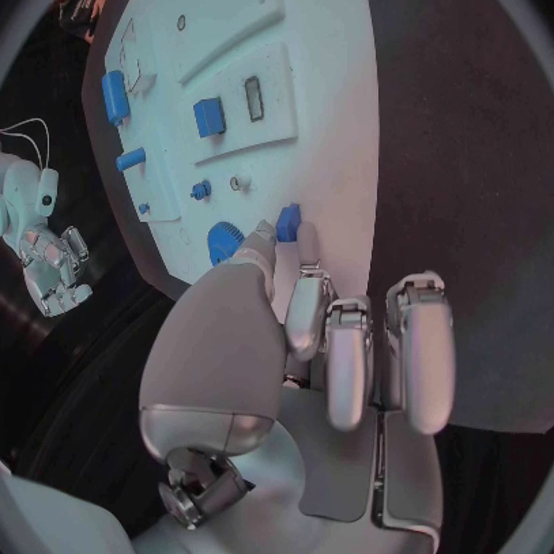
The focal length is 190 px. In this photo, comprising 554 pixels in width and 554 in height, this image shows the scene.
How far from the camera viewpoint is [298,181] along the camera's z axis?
0.14 metres

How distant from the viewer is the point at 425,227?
10.8 centimetres

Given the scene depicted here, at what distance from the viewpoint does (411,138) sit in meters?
0.08

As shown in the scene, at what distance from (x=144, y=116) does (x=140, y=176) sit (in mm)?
81

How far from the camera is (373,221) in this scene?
0.408ft

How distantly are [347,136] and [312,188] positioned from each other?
0.04 metres

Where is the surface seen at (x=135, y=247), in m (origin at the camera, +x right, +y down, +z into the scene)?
(-0.417, -0.072, 0.454)

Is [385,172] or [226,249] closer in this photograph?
[385,172]

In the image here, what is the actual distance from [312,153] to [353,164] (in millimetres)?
29

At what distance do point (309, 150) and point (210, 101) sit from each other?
82 mm

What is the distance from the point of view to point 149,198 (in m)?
0.24

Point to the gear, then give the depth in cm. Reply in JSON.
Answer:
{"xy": [223, 240], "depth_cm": 19.2}

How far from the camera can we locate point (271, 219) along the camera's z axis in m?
0.17

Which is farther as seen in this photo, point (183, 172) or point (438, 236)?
point (183, 172)

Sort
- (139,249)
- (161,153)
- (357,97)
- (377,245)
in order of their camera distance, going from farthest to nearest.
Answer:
(139,249)
(161,153)
(377,245)
(357,97)

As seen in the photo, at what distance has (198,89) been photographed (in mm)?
124

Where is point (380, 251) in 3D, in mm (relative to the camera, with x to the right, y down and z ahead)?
(83, -17, 135)

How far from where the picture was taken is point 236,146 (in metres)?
0.14
